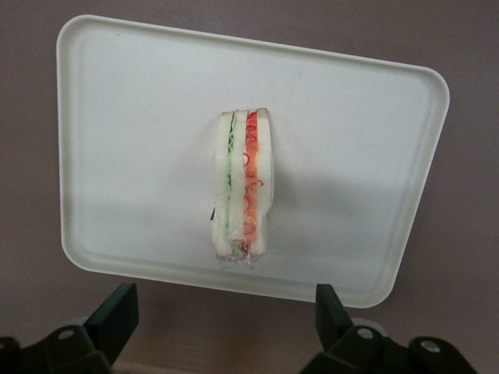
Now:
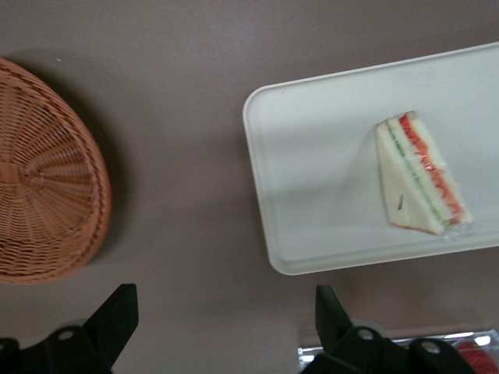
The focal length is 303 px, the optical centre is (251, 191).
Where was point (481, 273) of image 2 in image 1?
[314, 332]
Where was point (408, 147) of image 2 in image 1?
[240, 146]
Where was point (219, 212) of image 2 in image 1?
[12, 162]
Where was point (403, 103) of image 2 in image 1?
[259, 96]
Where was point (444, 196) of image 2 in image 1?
[245, 211]
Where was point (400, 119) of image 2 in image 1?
[249, 114]
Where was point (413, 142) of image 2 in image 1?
[247, 142]
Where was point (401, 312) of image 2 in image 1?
[216, 356]
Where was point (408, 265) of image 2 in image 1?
[234, 299]
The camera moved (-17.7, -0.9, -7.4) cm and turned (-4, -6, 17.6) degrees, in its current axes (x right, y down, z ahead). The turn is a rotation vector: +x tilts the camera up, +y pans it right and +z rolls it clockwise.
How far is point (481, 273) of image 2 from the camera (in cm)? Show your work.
Same point in image 1: (314, 332)
Lens distortion: small
With the camera's turn undone = (314, 332) rotated by (4, 6, -17.6) degrees = (383, 281)
Disparity in x = 383 - 481 = -98 px
Pixels from centre = 383 - 251 = 132 px
Depth = (focal length · move right - pixels from centre · move ahead) / disparity = (303 · (-17.7) - 132 · (-7.4)) / (-98) = (-5363.1 - (-976.8)) / (-98) = -4386.3 / (-98) = 44.8 cm
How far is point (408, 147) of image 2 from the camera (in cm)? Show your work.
Same point in image 1: (240, 146)
Lens distortion: small
With the camera's turn undone = (240, 146) rotated by (4, 6, -17.6) degrees = (255, 125)
Disparity in x = 255 - 408 = -153 px
Pixels from centre = 255 - 251 = 4 px
Depth = (focal length · move right - pixels from centre · move ahead) / disparity = (303 · (-17.7) - 4 · (-7.4)) / (-153) = (-5363.1 - (-29.6)) / (-153) = -5333.5 / (-153) = 34.9 cm
